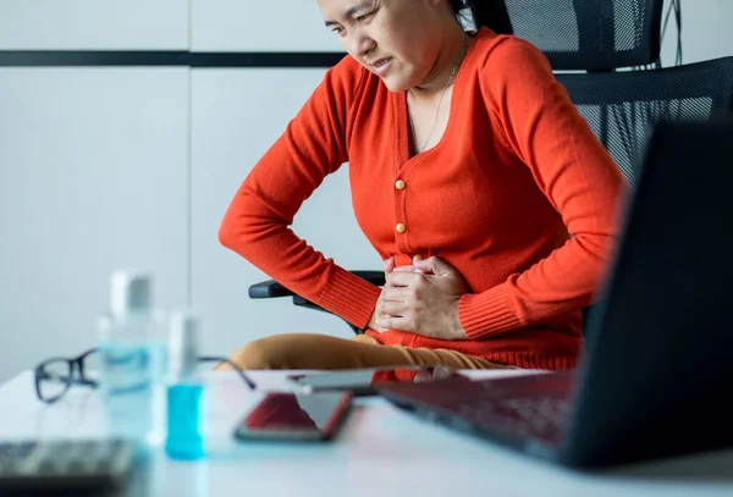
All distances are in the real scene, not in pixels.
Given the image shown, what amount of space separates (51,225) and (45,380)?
1.78 metres

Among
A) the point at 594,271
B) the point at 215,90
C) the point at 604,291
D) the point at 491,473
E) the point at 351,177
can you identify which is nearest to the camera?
the point at 604,291

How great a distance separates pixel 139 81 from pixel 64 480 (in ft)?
7.06

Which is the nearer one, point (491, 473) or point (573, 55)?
point (491, 473)

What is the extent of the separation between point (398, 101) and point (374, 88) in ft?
0.22

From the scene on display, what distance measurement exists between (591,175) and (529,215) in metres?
0.19

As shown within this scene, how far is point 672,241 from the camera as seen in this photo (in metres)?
0.45

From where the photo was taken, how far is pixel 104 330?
594mm

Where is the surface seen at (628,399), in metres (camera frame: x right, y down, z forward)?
(0.14, 0.08, 0.48)

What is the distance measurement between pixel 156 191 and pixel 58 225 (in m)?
0.30

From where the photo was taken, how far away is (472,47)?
53.2 inches

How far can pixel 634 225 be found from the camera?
1.43 ft

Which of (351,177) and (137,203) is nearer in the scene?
(351,177)

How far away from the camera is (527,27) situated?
167 cm

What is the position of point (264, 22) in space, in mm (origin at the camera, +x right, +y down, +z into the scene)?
(-285, -632, 2457)

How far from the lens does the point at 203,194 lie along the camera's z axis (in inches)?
97.5

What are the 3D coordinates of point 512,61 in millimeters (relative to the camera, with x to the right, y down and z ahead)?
(206, -264, 1241)

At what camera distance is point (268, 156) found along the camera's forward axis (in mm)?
1514

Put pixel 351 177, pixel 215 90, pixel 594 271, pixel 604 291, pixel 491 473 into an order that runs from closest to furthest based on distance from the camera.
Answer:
pixel 604 291 → pixel 491 473 → pixel 594 271 → pixel 351 177 → pixel 215 90

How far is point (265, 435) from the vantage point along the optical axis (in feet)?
2.00

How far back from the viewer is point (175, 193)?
2.48 m

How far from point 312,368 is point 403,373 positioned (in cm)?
14

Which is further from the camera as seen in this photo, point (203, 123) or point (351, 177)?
point (203, 123)
